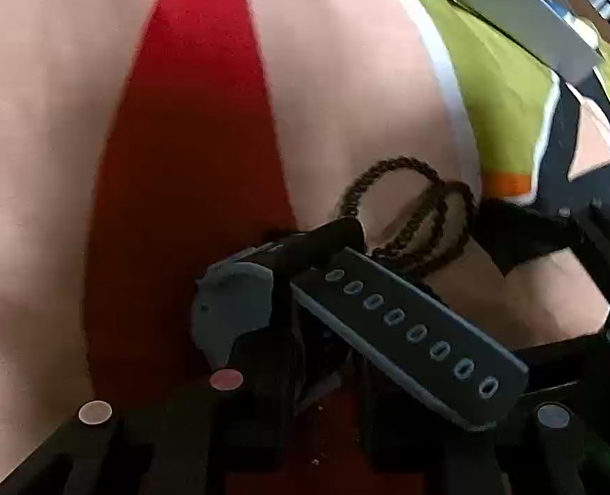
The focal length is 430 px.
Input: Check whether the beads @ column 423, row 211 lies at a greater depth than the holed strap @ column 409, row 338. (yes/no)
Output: Yes
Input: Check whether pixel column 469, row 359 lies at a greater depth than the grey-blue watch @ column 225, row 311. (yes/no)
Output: No
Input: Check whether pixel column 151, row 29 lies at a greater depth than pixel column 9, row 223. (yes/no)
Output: Yes
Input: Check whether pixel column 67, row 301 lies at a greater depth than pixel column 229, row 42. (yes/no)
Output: No
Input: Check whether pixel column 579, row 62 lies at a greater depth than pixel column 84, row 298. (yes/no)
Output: Yes
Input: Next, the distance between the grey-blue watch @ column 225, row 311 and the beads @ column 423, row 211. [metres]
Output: 0.114 m
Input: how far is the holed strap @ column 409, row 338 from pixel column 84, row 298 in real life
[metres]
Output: 0.087 m
